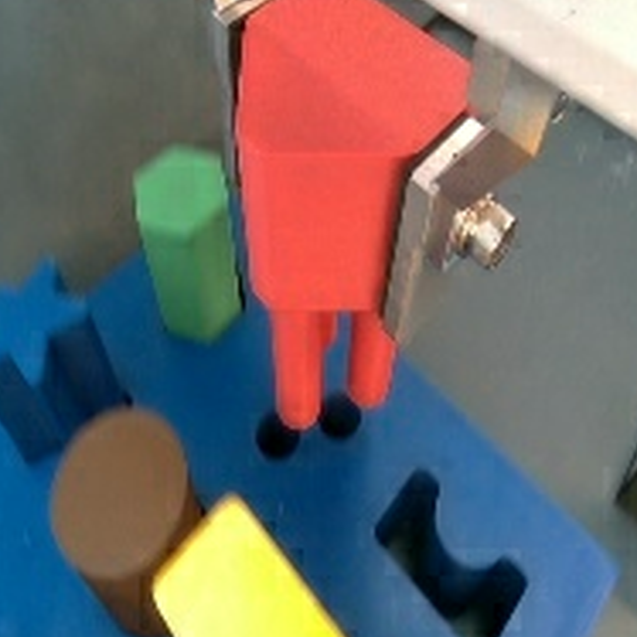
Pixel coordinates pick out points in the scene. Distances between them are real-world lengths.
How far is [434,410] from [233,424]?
85 mm

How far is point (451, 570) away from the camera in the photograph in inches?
8.05

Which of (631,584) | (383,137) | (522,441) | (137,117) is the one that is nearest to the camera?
(383,137)

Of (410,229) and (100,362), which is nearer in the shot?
(410,229)

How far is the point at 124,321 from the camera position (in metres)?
0.249

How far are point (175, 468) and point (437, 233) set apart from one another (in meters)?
0.093

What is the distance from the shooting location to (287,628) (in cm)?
9.1

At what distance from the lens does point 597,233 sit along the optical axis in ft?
1.157

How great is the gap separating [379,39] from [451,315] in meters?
0.200

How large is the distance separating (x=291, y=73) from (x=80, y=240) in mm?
208

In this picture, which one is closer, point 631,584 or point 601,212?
point 631,584

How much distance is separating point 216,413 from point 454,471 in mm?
100

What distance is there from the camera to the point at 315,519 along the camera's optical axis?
0.672ft

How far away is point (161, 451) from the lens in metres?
0.160

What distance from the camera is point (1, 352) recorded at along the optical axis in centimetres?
17.8

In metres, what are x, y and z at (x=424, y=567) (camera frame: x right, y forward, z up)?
(0.045, 0.230, -0.081)

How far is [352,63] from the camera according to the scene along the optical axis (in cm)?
13.0

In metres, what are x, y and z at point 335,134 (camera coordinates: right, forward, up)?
(0.004, 0.118, 0.030)

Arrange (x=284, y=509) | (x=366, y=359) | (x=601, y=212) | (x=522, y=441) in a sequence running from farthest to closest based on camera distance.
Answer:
1. (x=601, y=212)
2. (x=522, y=441)
3. (x=284, y=509)
4. (x=366, y=359)

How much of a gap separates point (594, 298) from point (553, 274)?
2.5 cm

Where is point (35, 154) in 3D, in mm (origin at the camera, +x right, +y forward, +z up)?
(-151, 278, 66)

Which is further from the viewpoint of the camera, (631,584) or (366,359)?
(631,584)

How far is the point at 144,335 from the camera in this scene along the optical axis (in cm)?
24.6
